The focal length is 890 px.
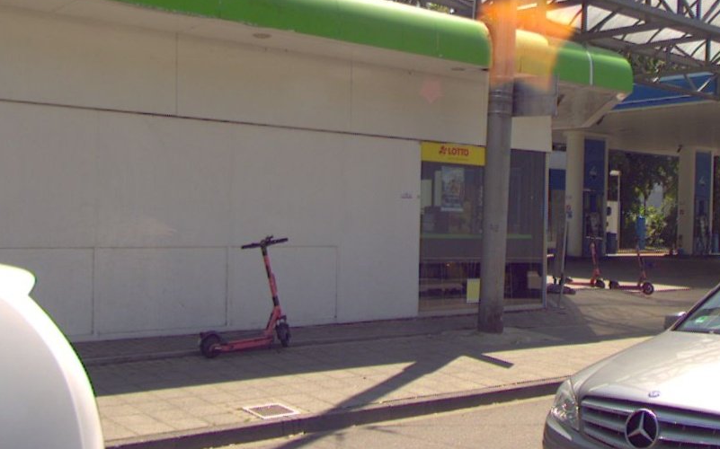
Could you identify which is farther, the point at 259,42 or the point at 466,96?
the point at 466,96

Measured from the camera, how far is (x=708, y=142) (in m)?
37.5

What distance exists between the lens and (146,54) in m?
9.87

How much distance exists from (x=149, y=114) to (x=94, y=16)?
1139 millimetres

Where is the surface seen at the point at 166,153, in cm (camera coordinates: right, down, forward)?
(-216, -77, 1007)

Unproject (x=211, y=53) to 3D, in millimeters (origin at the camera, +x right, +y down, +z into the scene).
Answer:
(-1705, -1890, 10337)

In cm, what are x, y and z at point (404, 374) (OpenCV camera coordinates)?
(44, 143, 881)

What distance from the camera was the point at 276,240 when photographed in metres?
9.59

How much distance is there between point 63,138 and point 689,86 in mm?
18090

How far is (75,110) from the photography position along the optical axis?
9418 millimetres

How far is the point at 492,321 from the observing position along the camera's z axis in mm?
11569

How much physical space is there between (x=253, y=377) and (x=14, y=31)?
410cm

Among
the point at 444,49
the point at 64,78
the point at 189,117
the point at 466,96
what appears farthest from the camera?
the point at 466,96

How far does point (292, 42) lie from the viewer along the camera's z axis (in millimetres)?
10730

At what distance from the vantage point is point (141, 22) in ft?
31.7

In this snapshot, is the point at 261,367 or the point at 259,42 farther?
the point at 259,42

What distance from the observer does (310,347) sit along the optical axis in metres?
10.0

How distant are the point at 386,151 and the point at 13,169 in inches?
190

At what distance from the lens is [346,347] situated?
10.1 metres

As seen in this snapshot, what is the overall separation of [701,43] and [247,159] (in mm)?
16384

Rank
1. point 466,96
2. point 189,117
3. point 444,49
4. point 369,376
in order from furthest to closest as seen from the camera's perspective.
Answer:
point 466,96 > point 444,49 > point 189,117 > point 369,376

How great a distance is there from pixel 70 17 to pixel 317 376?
439 cm

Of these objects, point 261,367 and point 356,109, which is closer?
point 261,367
